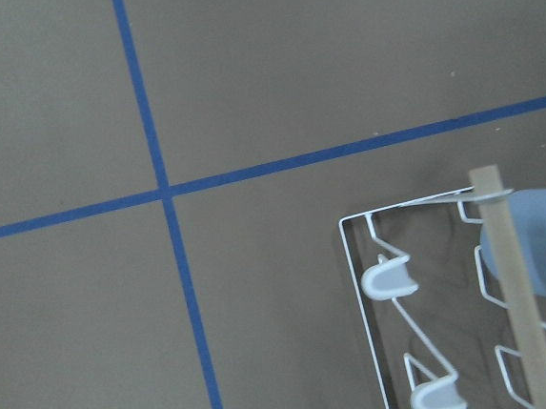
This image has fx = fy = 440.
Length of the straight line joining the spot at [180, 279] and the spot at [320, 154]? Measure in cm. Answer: About 17.1 cm
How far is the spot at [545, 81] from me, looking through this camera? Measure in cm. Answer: About 38.4 cm
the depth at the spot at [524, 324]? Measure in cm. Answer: About 21.2 cm
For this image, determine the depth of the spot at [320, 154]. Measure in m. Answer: About 0.399 m
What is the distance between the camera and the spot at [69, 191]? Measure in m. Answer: About 0.419 m
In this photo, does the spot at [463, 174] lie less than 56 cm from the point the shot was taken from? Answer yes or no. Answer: Yes
